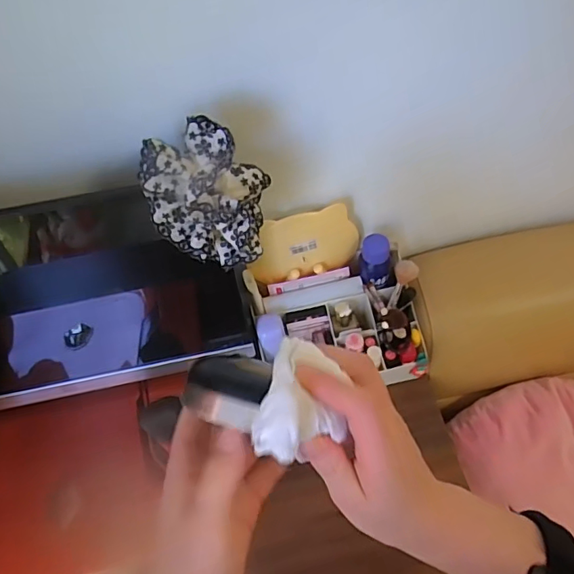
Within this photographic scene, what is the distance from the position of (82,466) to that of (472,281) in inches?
28.37

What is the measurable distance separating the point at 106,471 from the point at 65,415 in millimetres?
94

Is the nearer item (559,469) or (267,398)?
(267,398)

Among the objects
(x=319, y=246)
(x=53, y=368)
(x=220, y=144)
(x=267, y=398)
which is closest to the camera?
(x=267, y=398)

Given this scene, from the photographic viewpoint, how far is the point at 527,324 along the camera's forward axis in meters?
0.883

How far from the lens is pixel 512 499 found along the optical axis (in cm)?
69.4

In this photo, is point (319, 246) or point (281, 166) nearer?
point (281, 166)

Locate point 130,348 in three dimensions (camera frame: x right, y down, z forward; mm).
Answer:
(-240, 94, 787)

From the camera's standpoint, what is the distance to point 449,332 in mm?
1000

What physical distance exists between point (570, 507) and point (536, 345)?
28.0 centimetres

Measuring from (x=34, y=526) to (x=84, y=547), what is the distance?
0.071m

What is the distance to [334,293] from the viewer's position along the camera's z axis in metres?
0.734

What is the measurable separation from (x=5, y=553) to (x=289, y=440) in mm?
583

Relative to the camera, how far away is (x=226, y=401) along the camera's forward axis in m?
0.275

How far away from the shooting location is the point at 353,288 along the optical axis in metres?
0.737

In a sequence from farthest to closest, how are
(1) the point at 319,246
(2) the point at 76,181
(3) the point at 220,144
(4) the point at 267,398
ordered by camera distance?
(1) the point at 319,246 > (2) the point at 76,181 > (3) the point at 220,144 > (4) the point at 267,398

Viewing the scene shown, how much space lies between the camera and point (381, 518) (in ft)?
0.982

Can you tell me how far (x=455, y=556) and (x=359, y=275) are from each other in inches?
17.40

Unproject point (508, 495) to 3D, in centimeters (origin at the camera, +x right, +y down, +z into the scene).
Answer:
(30.3, 28.5, 69.7)

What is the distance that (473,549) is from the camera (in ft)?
1.050

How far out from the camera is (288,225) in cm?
64.7

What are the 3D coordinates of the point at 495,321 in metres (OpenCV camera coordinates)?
(0.379, 0.063, 0.929)
